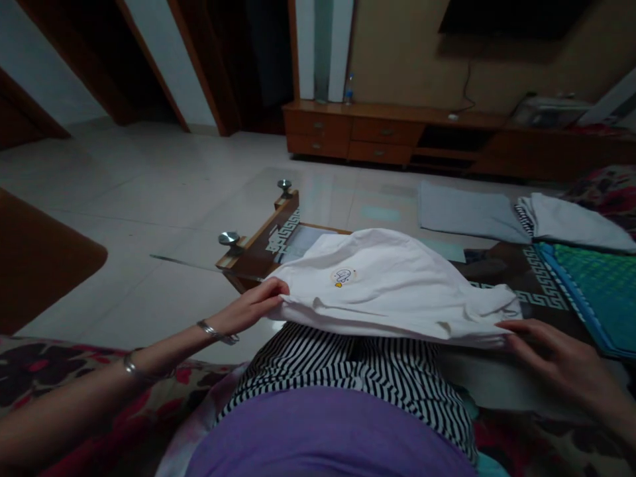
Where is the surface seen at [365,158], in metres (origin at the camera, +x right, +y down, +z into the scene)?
(0.395, -0.867, 1.719)

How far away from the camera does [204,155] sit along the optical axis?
6.956 feet

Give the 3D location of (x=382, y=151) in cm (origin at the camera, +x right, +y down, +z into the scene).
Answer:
(51.4, -91.7, 166.9)

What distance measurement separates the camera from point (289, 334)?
14.99 inches

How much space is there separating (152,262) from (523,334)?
1334 mm

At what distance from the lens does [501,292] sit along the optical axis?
14.82 inches

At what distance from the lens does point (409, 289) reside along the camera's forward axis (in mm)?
397

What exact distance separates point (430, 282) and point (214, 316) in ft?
1.291

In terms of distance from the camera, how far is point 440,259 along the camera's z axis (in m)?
0.448

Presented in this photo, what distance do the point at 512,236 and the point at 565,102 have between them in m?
1.668

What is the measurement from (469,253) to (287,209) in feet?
2.459

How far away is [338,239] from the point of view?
1.555 ft

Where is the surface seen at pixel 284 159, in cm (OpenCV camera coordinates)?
(-30.8, -98.7, 202.2)

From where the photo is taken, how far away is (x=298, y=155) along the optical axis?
1.856 meters

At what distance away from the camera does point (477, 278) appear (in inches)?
29.79

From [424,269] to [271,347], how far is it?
363 mm

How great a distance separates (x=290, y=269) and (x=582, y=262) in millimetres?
727

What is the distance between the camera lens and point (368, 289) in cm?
40.0
